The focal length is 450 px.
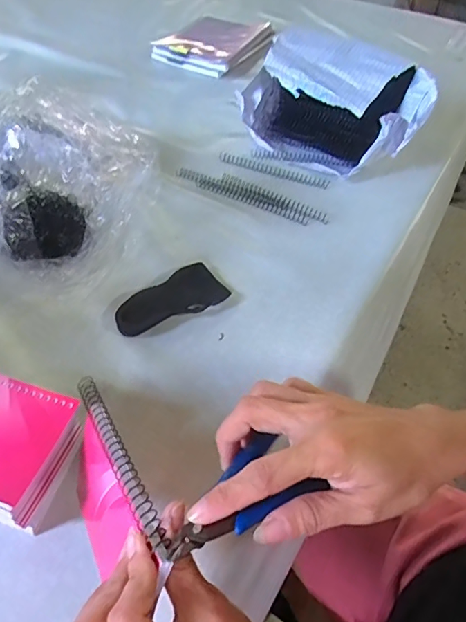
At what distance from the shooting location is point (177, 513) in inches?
9.45

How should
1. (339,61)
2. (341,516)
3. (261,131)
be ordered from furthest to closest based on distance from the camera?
(261,131) > (339,61) > (341,516)

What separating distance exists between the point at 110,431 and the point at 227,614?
12.5 centimetres

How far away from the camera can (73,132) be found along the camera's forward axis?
514 mm

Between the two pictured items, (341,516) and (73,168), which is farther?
(73,168)

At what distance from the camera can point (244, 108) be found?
2.152ft

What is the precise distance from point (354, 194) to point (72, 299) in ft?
1.250

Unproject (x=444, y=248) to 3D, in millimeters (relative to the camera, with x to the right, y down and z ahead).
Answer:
(745, -219, 1614)

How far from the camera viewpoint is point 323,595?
0.486 metres

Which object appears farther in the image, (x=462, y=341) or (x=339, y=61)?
(x=462, y=341)

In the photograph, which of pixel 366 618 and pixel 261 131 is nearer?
pixel 366 618

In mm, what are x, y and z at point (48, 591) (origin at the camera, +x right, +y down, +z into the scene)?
(-133, 202, 322)

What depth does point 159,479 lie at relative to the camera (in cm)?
37.6

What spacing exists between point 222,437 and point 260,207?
0.382 m

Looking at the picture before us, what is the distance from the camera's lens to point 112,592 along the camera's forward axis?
0.709ft

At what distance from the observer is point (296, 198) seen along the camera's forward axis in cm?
59.0

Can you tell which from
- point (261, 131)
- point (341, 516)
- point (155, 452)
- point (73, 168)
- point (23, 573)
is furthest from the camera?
point (261, 131)

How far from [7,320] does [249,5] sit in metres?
1.007

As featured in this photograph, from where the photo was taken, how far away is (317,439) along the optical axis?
24.0 centimetres

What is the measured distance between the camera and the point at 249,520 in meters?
0.235

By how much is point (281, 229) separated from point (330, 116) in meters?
0.195

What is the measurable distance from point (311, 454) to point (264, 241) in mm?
351

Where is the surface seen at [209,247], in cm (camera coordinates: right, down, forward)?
(-2.8, -7.5, 53.7)
